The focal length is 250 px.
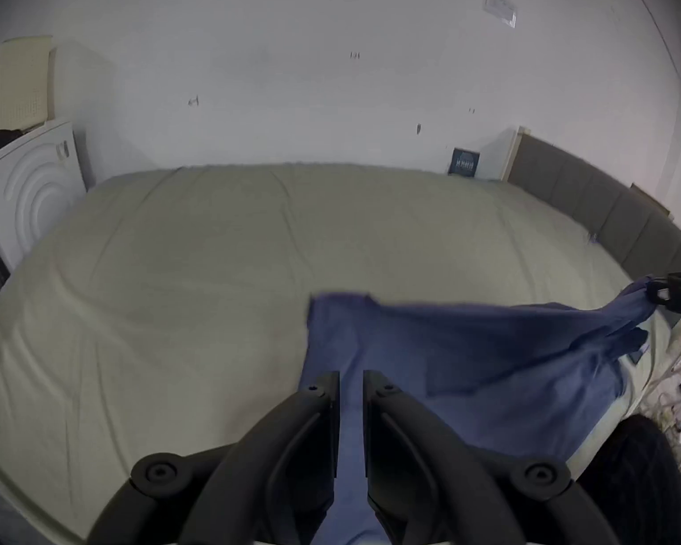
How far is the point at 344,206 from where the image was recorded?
2.054 feet

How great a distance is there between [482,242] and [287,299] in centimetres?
49.0

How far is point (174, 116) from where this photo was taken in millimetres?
773

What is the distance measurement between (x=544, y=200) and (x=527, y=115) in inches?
22.69

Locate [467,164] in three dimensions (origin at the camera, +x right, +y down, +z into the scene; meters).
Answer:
(0.677, -0.579, 1.154)

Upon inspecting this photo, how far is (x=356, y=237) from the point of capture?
518 millimetres

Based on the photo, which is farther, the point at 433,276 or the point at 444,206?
the point at 444,206

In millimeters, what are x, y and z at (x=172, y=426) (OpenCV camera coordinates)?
(-188, 172, 207)

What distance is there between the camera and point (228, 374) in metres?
0.269

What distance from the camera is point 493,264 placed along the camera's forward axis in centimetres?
49.5

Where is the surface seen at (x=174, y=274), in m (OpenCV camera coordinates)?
(-0.290, 0.005, 0.380)

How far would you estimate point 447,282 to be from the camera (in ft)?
1.428

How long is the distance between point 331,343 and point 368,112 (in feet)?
3.293

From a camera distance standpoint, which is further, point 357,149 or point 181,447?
point 357,149

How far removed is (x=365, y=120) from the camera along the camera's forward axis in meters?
0.952

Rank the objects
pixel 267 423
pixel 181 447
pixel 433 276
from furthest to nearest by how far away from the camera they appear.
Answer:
1. pixel 433 276
2. pixel 181 447
3. pixel 267 423

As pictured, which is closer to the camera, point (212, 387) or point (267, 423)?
point (267, 423)

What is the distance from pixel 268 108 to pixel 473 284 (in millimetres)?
972

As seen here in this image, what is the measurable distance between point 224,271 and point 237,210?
22.5 cm

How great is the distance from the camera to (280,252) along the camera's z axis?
454 millimetres

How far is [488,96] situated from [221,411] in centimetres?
151.8

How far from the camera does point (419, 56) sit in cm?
77.9

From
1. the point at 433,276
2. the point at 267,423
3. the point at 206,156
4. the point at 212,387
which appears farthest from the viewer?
the point at 206,156
